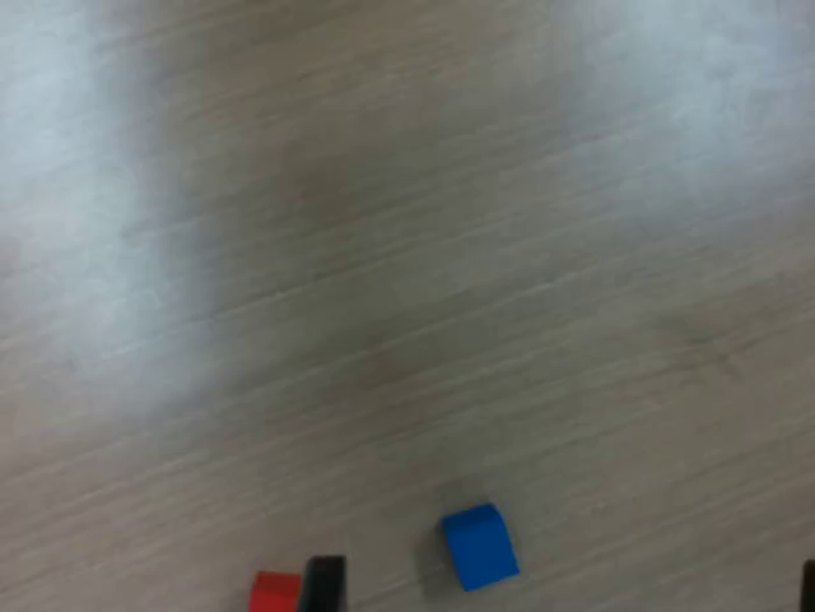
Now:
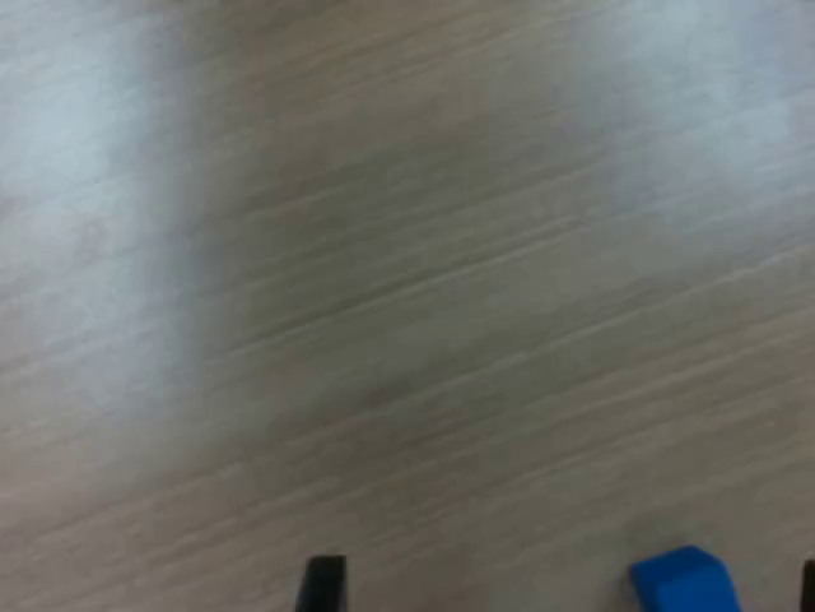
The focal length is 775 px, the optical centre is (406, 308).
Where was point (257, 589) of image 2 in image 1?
[142, 533]
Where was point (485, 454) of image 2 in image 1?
[329, 430]
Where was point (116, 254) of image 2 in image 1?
[28, 264]
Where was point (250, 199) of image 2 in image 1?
[139, 221]
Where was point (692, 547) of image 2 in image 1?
[489, 504]
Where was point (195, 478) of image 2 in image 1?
[92, 446]
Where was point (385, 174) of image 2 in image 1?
[252, 201]
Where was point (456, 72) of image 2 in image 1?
[313, 118]
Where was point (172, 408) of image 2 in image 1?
[74, 390]
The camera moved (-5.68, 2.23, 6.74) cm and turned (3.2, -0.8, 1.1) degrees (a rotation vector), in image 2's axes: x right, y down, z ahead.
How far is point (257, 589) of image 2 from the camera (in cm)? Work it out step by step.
Match in image 1: (142, 533)
Lens distortion: small
Corrected for the turn = (142, 533) rotated by (-3.2, 0.8, -1.1) degrees = (154, 585)
Parallax in x = 154 - 257 = -103 px
Pixels from centre = 154 - 406 = -252 px
Depth = (focal length * move right - pixels from centre * move ahead) / parallax = (775 * (-5.68) - (-252) * 6.74) / (-103) = (-4402 - (-1698.48)) / (-103) = -2703.52 / (-103) = 26.2 cm
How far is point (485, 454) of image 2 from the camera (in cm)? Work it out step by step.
Match in image 1: (329, 430)
Lens distortion: small
Corrected for the turn = (329, 430) rotated by (-3.2, 0.8, -1.1) degrees = (342, 476)
Parallax in x = 342 - 485 = -143 px
Pixels from centre = 342 - 406 = -64 px
Depth = (focal length * move right - pixels from centre * move ahead) / parallax = (775 * (-5.68) - (-64) * 6.74) / (-143) = (-4402 - (-431.36)) / (-143) = -3970.64 / (-143) = 27.8 cm
